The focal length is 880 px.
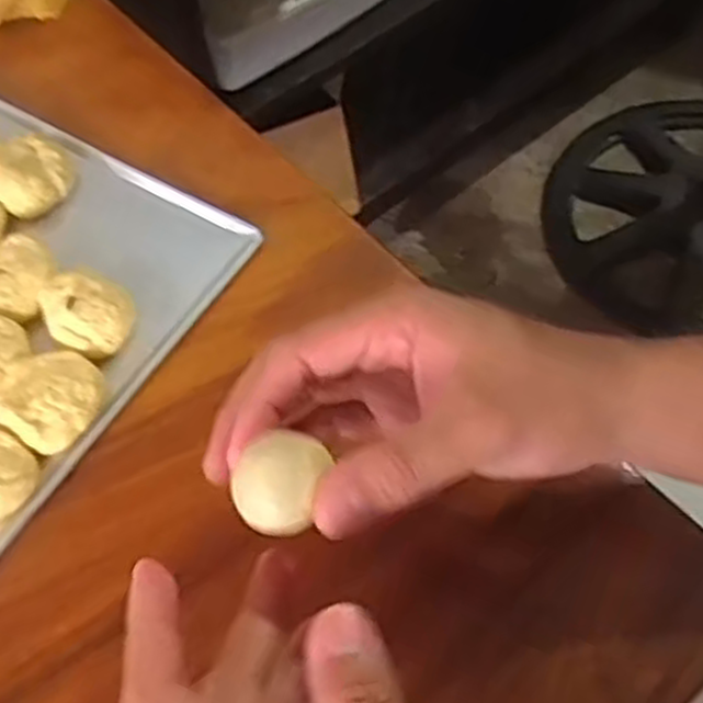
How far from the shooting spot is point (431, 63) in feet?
5.05

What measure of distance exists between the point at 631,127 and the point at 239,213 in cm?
121.1

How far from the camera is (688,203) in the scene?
4.574ft

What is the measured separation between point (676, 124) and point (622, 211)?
0.25m

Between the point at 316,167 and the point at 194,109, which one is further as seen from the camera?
the point at 316,167

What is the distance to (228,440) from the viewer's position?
315 millimetres

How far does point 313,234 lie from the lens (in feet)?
1.59

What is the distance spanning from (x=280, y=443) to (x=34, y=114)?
0.34 m

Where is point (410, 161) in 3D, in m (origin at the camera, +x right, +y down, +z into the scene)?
(0.112, -0.368, 1.702)

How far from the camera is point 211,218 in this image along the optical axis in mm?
488

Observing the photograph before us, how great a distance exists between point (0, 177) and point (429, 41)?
1162 mm

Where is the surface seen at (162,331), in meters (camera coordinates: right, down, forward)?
(-0.099, -0.011, 0.455)

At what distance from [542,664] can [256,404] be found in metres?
0.17

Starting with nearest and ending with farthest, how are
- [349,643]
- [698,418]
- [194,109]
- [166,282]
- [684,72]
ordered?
[349,643] → [698,418] → [166,282] → [194,109] → [684,72]

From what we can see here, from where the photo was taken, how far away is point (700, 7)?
151.4 cm

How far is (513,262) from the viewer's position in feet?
4.48

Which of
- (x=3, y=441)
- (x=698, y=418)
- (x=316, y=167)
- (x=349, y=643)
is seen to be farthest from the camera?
(x=316, y=167)

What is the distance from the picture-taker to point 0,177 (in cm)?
47.4

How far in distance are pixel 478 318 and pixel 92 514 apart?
206 mm

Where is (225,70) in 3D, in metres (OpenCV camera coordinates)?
(-0.134, -0.297, 0.918)

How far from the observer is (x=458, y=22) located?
148.3 cm

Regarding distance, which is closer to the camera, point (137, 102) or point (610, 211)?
point (137, 102)
